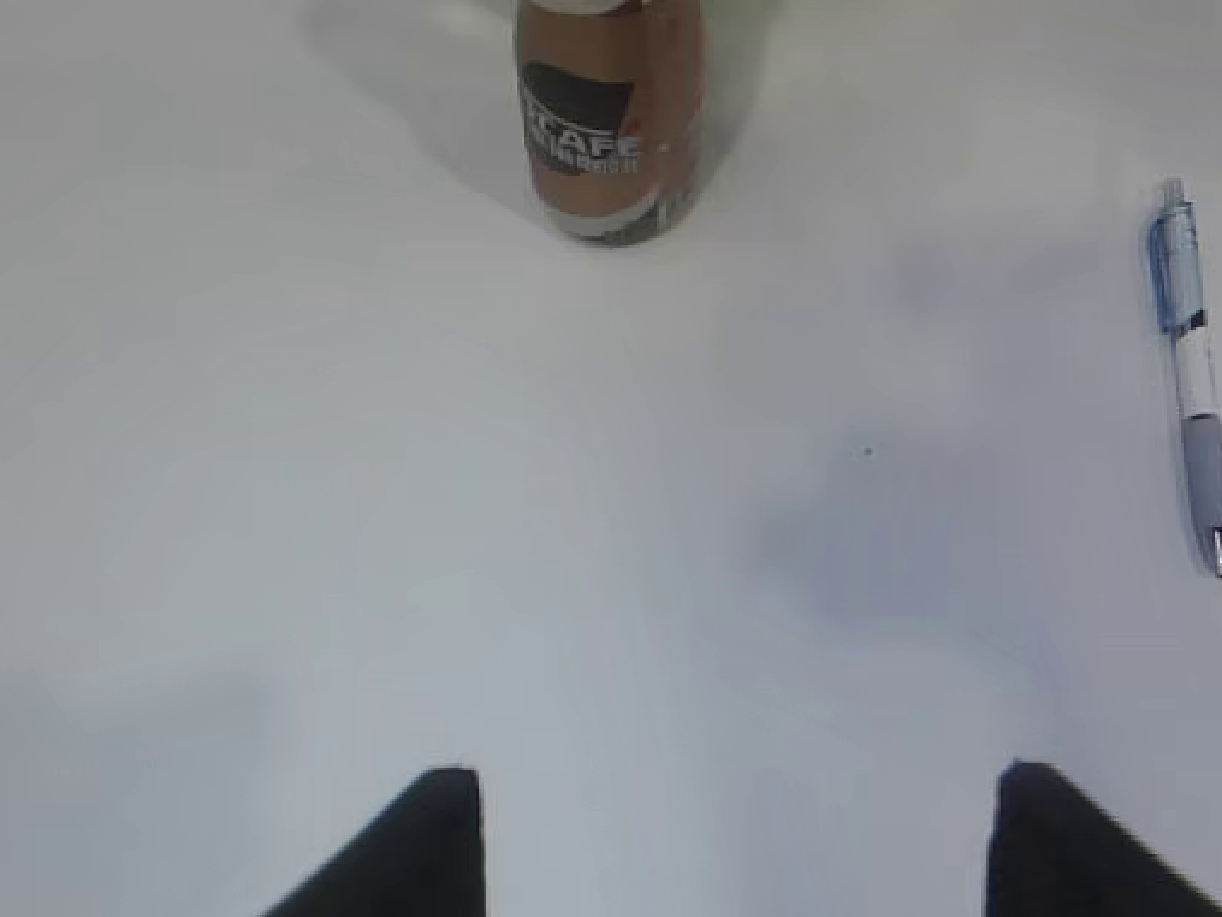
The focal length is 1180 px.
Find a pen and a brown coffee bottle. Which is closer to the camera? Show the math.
Pen: at (1177, 251), depth ≈ 42.2 cm
Brown coffee bottle: at (609, 71), depth ≈ 32.9 cm
Compare the depths: 32.9 < 42.2
Closer to the camera: brown coffee bottle
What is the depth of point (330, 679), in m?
0.366
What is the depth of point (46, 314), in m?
0.392
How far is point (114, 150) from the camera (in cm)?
41.1
